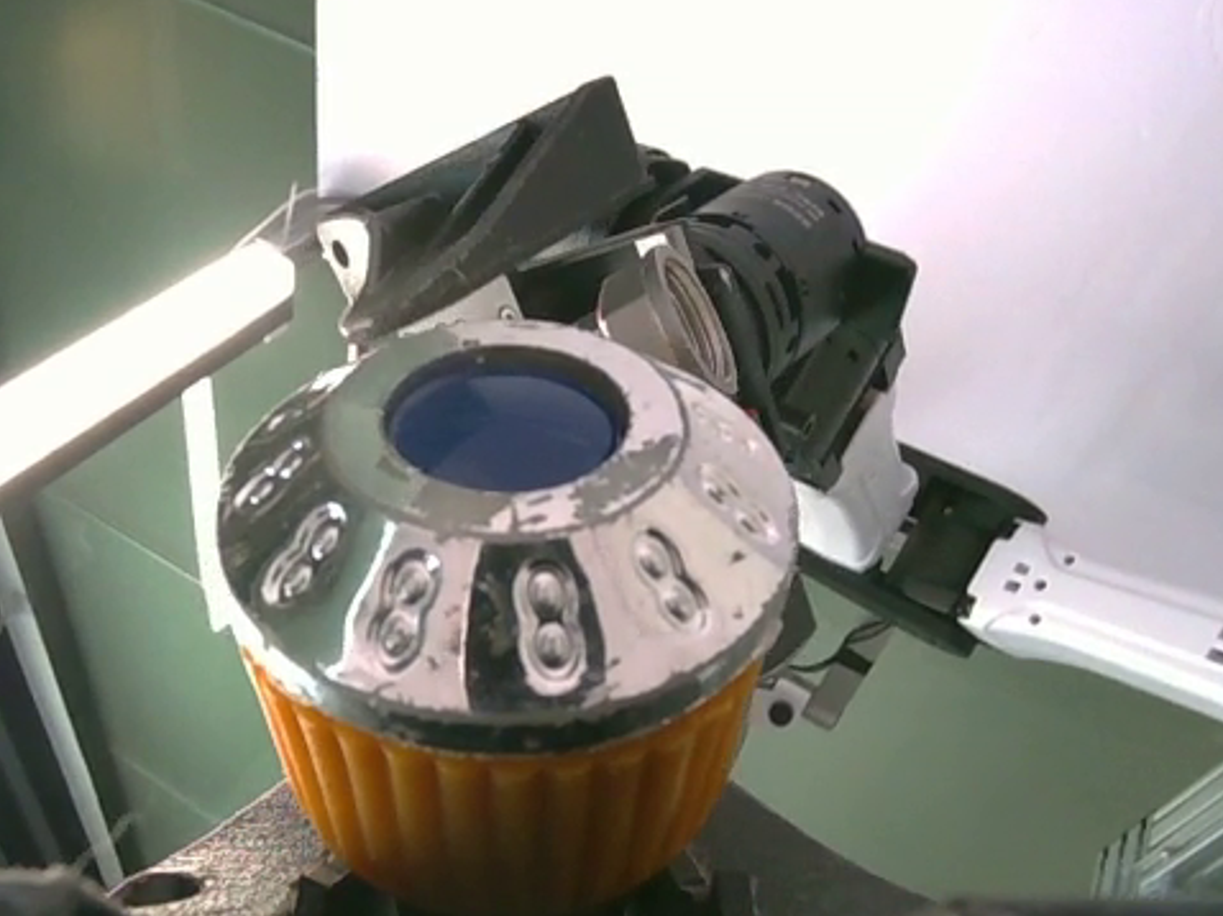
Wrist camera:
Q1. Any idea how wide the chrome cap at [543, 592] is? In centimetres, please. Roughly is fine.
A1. 4cm

